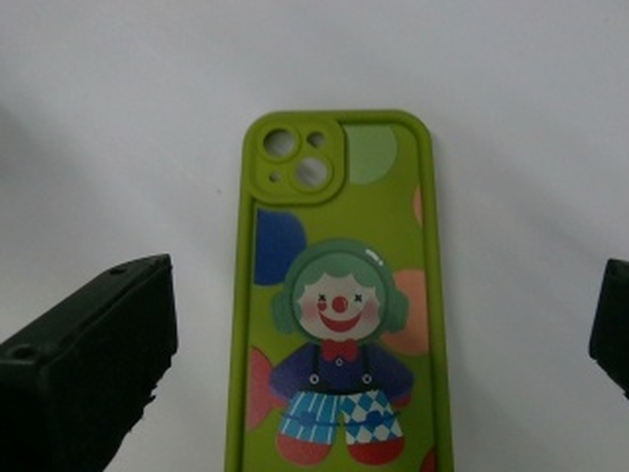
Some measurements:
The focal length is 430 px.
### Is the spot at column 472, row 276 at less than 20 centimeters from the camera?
yes

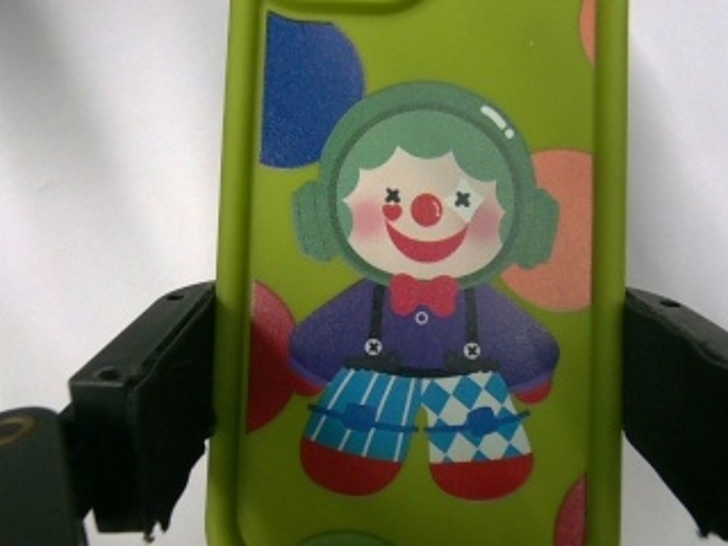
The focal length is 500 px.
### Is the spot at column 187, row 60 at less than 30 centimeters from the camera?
yes

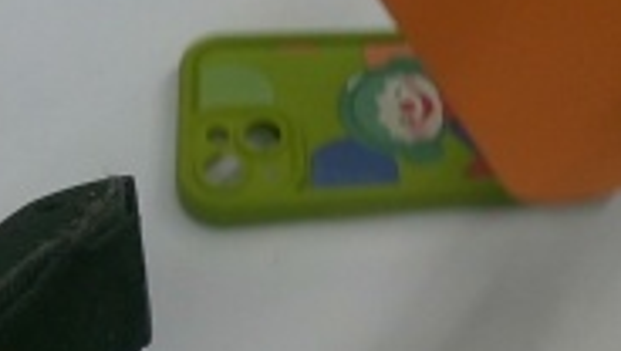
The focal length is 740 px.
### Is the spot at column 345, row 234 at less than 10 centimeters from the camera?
no

